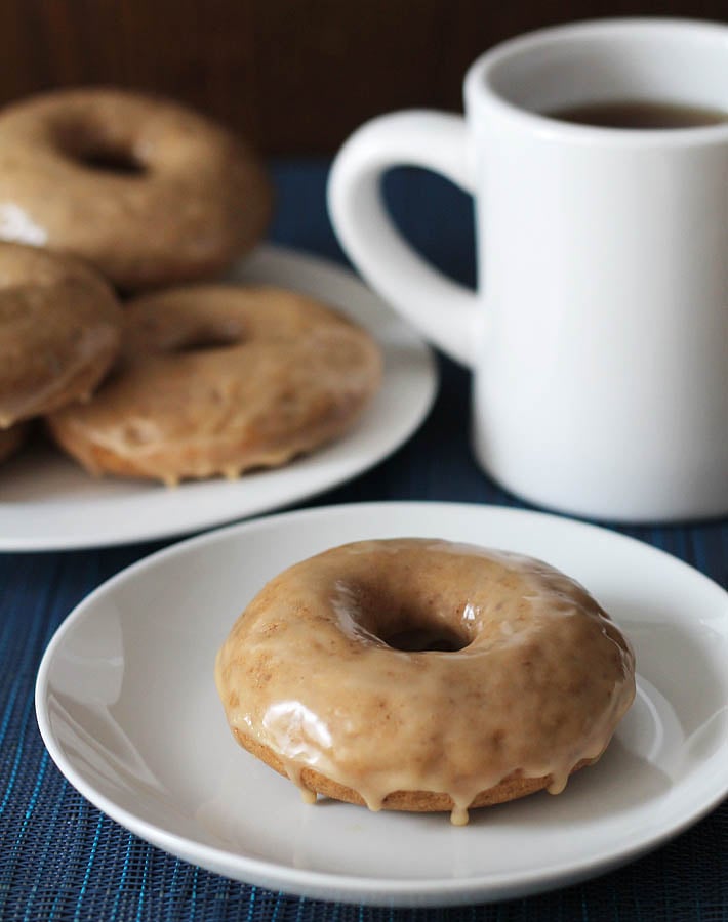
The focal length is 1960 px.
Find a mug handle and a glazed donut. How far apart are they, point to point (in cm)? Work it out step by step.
Mug handle: pixel (383, 239), depth ≈ 54.9 cm
Glazed donut: pixel (425, 677), depth ≈ 37.6 cm
Offset across the image ≈ 10.4 cm
Depth offset = 54.9 - 37.6 = 17.3 cm
Straight-line distance = √(offset across the image² + depth offset²) = √(10.4² + 17.3²) = 20.2 cm
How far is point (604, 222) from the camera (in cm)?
46.2
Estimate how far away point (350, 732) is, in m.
0.373
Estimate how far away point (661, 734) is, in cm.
39.9
